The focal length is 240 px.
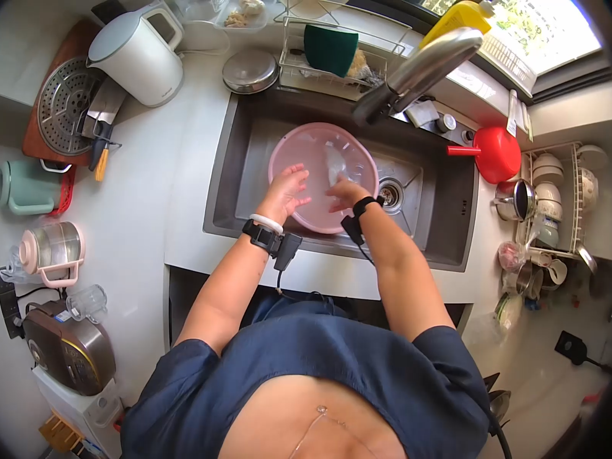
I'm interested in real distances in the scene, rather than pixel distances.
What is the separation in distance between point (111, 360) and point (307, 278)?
65.7 cm

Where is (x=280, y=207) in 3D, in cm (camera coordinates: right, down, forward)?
(-4.5, -3.9, 41.0)

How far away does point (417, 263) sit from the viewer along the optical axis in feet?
1.090

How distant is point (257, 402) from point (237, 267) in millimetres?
227

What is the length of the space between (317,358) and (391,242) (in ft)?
0.775

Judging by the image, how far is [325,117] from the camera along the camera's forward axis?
2.023 ft

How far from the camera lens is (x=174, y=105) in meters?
0.469

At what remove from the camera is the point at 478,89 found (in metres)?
0.563

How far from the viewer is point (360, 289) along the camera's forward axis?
0.546 meters

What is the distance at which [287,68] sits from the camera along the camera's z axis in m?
0.447

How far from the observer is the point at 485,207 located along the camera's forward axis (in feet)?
1.947

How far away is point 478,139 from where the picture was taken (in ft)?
1.763

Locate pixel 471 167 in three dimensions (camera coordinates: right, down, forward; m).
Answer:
(0.526, -0.188, 0.590)

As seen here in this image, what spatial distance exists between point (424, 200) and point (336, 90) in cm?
51.3

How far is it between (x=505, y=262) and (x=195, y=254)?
947mm

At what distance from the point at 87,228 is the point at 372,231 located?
0.797 metres

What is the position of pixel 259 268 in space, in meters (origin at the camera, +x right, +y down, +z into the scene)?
(-0.078, 0.066, 0.388)

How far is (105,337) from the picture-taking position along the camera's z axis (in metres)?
0.447
